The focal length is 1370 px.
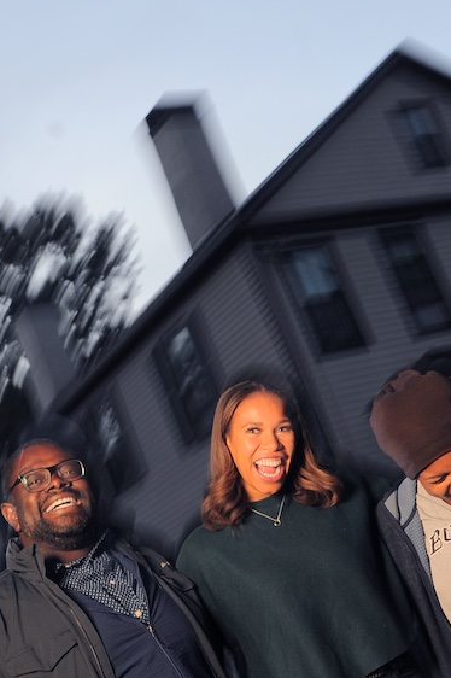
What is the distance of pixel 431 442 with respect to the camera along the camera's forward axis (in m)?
3.53

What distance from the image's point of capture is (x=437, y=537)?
3643 mm

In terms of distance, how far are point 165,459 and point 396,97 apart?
7.92m

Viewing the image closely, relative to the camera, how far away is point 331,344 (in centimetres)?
2277

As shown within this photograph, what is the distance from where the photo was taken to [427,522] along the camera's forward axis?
3667 millimetres

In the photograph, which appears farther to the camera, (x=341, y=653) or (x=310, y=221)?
(x=310, y=221)

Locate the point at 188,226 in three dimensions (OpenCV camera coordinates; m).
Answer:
(-0.66, -2.01, 24.69)

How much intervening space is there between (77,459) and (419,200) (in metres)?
21.3

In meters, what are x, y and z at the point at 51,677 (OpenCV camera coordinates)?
(-0.43, 0.84, 3.36)

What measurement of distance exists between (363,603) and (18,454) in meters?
0.99

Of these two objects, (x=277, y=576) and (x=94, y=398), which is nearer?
(x=277, y=576)

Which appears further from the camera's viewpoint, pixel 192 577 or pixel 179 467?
pixel 179 467

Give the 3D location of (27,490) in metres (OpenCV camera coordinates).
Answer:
(-0.52, 0.40, 3.55)

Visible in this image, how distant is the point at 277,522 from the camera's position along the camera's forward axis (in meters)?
3.63

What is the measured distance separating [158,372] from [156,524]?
3.10 meters

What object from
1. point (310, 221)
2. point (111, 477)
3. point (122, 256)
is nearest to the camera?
point (310, 221)

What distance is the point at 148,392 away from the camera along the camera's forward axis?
25844 mm

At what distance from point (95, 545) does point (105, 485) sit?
631 millimetres

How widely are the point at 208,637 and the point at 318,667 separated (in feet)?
0.98

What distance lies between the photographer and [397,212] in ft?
79.8

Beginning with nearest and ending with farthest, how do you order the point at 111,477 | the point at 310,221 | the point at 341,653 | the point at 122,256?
the point at 341,653
the point at 310,221
the point at 111,477
the point at 122,256

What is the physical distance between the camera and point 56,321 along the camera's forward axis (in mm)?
30463

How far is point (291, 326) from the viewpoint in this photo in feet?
73.0
